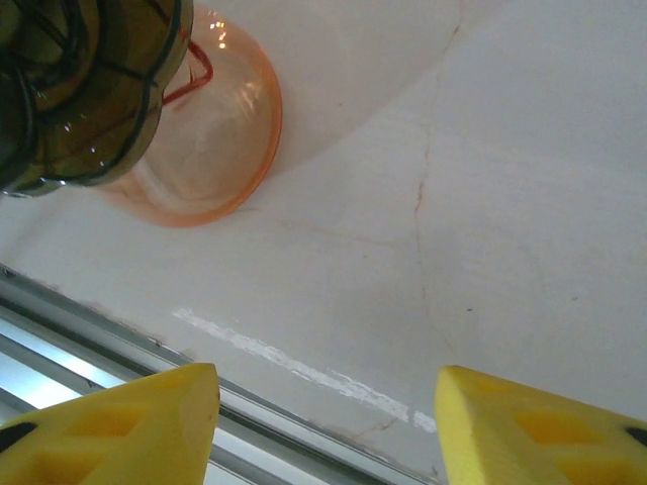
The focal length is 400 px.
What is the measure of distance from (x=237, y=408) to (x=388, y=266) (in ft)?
0.338

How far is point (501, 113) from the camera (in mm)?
170

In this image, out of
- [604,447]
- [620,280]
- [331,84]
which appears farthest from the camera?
[331,84]

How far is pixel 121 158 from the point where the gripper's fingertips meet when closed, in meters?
0.081

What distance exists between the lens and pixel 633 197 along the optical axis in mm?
157

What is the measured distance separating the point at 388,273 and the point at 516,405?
11.0 cm

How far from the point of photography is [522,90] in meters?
0.169

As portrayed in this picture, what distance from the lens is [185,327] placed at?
0.204 metres

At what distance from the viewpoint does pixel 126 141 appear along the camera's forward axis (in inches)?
4.23

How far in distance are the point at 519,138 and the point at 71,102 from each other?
0.535 feet

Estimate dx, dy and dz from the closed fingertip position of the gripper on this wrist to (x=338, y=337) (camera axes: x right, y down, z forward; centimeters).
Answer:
(0.6, 1.1, 9.0)

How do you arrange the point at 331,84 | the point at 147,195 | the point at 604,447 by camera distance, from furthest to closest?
the point at 147,195
the point at 331,84
the point at 604,447

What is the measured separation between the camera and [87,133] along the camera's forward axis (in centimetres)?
10.4

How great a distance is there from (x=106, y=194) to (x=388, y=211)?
0.505 feet

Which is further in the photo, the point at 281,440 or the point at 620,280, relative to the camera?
the point at 281,440

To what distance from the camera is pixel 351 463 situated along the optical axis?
0.594ft

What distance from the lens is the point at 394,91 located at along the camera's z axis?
0.597 ft

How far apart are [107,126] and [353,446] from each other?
6.37 inches

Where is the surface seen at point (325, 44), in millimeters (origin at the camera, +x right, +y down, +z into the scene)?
(2, -96, 191)

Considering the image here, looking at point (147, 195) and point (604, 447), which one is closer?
point (604, 447)

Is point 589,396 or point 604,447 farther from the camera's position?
point 589,396

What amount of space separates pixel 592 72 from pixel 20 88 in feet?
0.652

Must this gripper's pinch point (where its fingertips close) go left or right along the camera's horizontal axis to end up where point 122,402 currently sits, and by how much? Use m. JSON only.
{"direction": "left", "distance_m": 0.037}

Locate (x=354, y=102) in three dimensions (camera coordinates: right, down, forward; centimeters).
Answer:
(1.5, -6.6, 18.6)

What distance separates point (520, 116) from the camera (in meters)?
0.168

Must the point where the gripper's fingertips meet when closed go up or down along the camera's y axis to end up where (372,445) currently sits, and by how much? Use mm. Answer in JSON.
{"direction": "down", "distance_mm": 58}

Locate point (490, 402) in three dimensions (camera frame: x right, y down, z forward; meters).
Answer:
(0.031, 0.029, 0.072)
